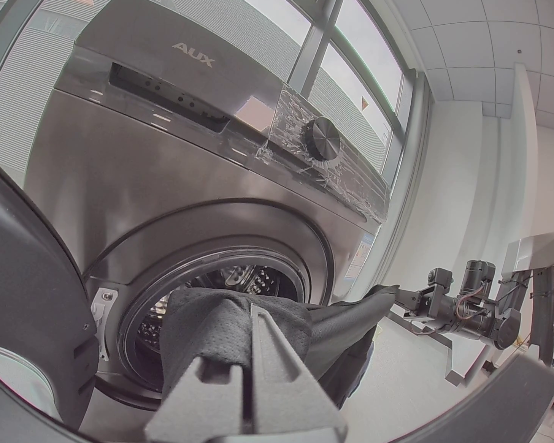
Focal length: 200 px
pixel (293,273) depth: 32.2 cm
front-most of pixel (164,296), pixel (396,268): pixel (164,296)
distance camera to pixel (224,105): 16.5 cm
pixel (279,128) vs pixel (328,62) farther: pixel (328,62)
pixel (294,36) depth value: 96.4 cm
